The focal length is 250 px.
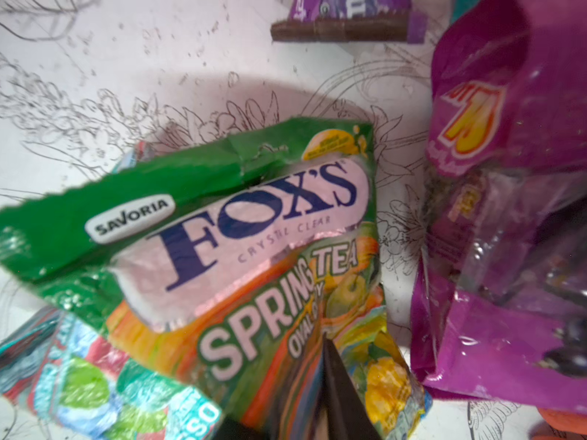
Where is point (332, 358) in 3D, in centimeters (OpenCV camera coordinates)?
(1.3, 4.3, 8.3)

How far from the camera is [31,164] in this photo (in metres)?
0.126

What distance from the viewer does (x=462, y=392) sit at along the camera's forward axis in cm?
11.6

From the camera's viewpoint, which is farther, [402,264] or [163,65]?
[402,264]

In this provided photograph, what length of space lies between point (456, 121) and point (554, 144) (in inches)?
1.17

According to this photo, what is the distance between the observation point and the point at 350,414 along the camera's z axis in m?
0.063

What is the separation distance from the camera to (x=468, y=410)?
166 mm

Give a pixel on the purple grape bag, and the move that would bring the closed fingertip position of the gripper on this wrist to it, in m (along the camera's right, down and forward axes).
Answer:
(539, 191), offset (0.076, -0.057, -0.020)

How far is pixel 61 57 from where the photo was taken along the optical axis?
0.116 metres

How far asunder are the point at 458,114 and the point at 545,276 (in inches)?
2.37

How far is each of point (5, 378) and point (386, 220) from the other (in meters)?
0.170

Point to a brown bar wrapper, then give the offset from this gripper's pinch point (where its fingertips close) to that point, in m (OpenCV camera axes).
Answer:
(340, 31), offset (0.018, -0.119, 0.001)

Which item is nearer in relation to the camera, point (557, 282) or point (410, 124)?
point (557, 282)

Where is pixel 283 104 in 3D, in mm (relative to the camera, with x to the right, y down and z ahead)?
(-5, -54, 123)

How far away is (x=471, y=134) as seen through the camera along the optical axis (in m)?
0.075

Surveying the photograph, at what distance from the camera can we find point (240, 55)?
11.8cm

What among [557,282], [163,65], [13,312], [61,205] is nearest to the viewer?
[61,205]

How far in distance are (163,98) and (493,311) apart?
0.553ft

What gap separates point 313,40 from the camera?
108mm
